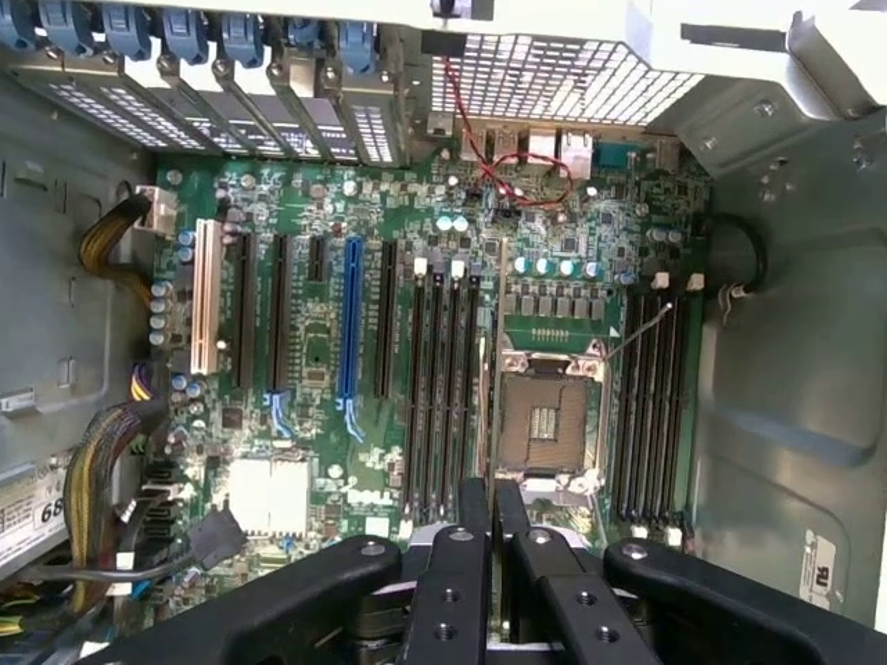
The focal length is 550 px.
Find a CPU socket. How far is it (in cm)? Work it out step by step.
Position in the image: (545, 414)
Opposite edges: (540, 467), (546, 377)
Size in the image = √((546 − 540)² + (467 − 377)²) = 90 px
Physical size ≈ 5.4 cm
Depth = focal length × physical size / size in the image = 550 × 5.4 / 90 = 33.0 cm
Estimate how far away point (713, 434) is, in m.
0.31
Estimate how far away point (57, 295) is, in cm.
24.5
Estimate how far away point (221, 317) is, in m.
0.31
